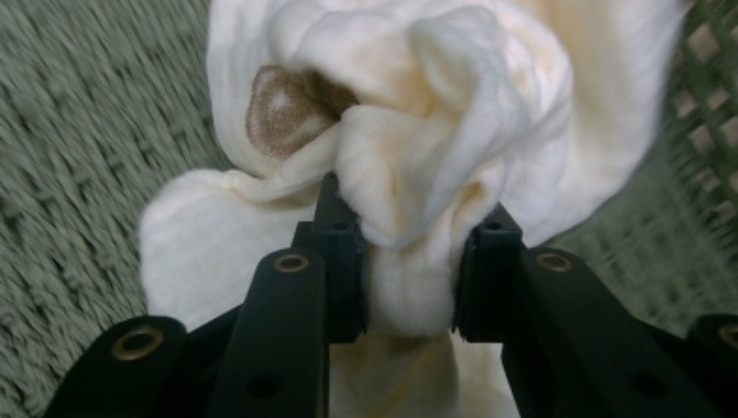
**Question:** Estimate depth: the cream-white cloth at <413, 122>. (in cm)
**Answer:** Approx. 9.5 cm

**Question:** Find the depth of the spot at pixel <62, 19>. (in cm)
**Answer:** Approx. 12.5 cm

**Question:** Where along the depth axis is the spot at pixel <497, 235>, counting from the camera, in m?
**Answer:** Approx. 0.079 m

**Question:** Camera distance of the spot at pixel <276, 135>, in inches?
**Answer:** Approx. 4.8 in

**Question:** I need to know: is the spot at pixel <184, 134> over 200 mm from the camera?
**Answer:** No

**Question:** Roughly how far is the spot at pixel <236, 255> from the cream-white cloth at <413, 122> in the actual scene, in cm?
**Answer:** Approx. 6.1 cm

